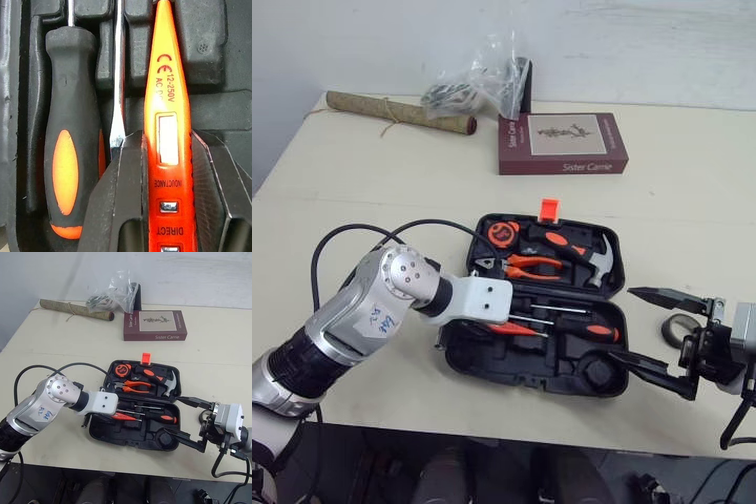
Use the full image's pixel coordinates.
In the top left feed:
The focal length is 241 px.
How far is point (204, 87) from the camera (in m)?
0.106
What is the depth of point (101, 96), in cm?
11.1
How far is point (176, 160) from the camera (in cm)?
8.9
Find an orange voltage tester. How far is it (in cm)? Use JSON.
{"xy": [166, 89], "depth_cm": 9.4}
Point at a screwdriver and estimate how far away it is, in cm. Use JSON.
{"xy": [69, 173], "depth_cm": 9.1}
